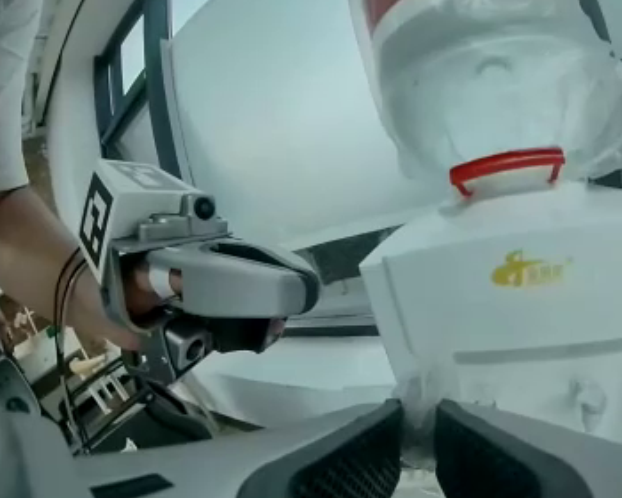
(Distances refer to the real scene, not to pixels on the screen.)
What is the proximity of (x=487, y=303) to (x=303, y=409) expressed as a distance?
0.923 meters

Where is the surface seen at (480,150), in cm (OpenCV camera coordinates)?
(14.7, -9.5, 20.4)

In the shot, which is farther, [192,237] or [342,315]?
[342,315]

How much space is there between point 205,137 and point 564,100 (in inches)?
56.96

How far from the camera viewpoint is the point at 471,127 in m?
0.200

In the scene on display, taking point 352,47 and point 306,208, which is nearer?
point 352,47

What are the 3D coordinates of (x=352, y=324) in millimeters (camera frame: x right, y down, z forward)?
(156, 303, 1057)

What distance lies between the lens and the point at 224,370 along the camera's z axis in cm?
117.9

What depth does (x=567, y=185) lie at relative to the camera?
16.7 centimetres

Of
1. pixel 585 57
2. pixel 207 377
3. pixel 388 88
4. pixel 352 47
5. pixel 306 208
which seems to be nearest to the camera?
pixel 585 57

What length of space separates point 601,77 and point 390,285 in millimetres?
260

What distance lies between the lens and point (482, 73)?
0.558 ft

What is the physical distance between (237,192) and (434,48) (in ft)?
3.895

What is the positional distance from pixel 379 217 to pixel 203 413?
1.413m

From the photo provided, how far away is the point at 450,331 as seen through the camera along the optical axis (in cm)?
19.8

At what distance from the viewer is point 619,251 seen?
0.342 ft

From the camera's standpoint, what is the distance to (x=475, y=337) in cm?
18.5

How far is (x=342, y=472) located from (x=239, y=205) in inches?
51.90

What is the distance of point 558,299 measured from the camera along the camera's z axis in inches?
5.43

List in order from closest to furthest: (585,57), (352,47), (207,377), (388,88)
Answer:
1. (585,57)
2. (388,88)
3. (352,47)
4. (207,377)

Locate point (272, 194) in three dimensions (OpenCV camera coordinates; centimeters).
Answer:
(-16.2, -22.3, 117.2)

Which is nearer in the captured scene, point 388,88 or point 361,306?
point 388,88

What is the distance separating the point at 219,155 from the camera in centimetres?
130.0
